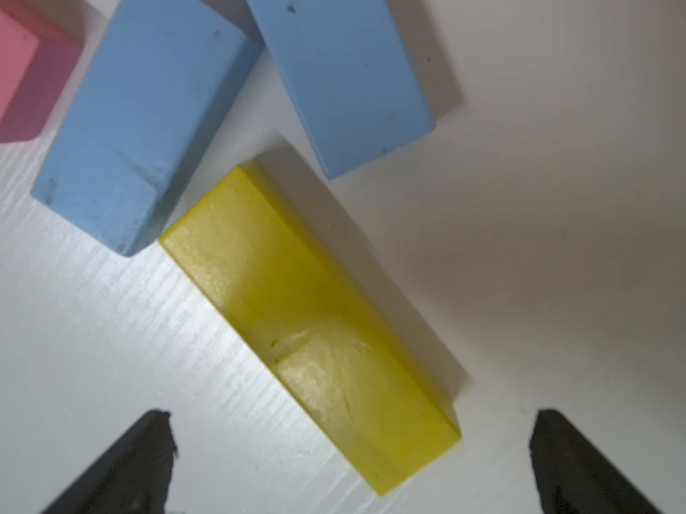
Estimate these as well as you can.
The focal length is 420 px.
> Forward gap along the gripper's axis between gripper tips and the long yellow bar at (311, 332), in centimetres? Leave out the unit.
2.2
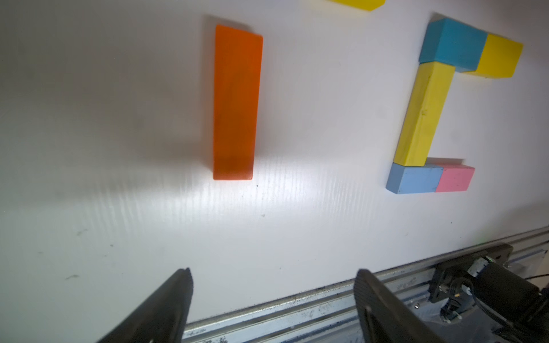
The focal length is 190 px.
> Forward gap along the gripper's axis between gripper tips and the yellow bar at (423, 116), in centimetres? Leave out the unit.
11.8
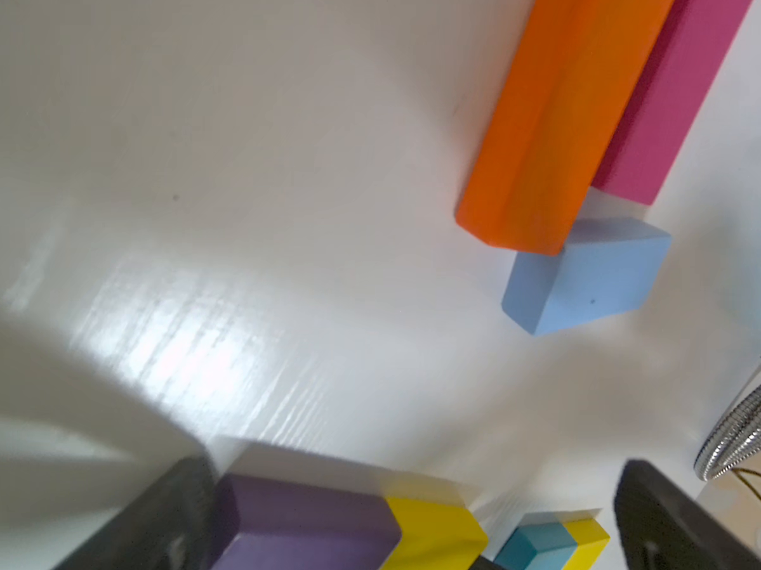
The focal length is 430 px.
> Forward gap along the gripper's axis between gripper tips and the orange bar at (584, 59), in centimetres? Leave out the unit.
3.2
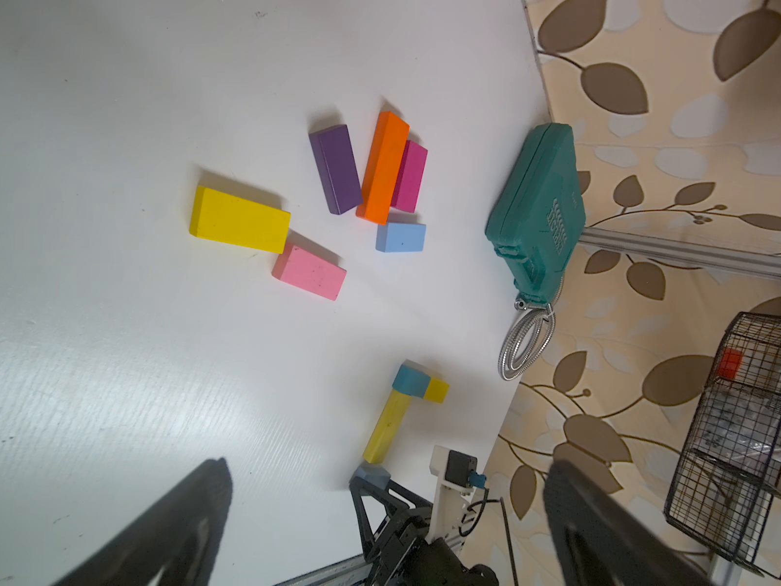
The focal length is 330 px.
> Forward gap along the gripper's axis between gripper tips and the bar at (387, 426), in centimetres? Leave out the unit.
23.1
